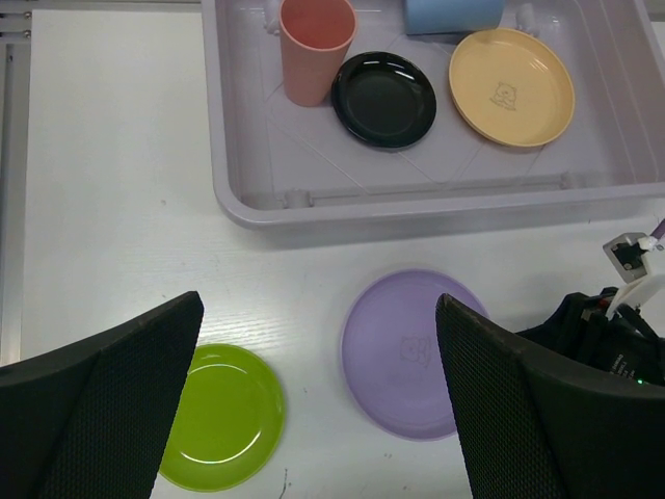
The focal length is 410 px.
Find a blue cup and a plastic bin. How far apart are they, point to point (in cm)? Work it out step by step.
Blue cup: at (428, 16), depth: about 57.7 cm
Plastic bin: at (289, 166), depth: about 53.5 cm
Difference in the image plane: about 29.7 cm
Depth difference = 57.7 - 53.5 = 4.2 cm
Straight-line distance = sqrt(difference in the image plane^2 + depth difference^2) = sqrt(29.7^2 + 4.2^2) = 30.0 cm
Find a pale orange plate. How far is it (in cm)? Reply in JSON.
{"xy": [511, 85], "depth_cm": 62.0}
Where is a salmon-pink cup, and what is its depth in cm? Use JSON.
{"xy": [317, 28], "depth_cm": 49.1}
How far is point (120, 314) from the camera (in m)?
0.46
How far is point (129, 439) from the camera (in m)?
0.10
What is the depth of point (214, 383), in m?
0.46
